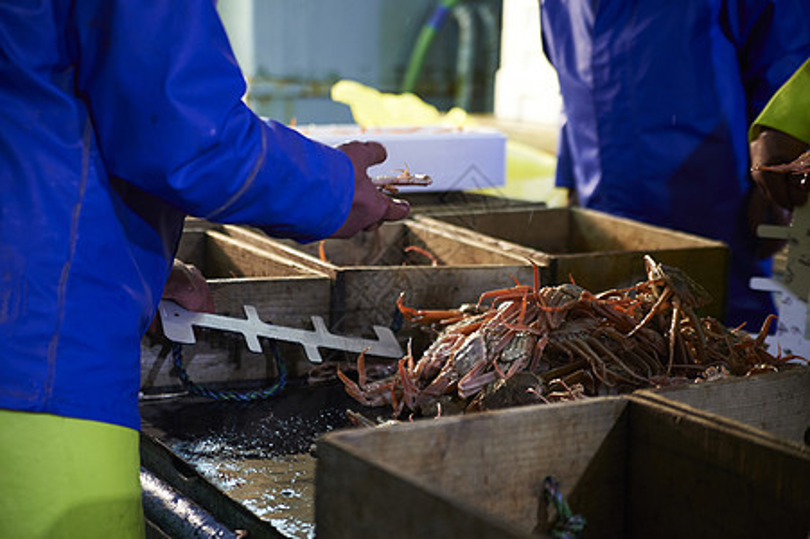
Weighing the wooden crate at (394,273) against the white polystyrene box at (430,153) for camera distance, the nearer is the wooden crate.
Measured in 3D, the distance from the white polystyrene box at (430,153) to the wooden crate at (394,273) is 99.4 cm.
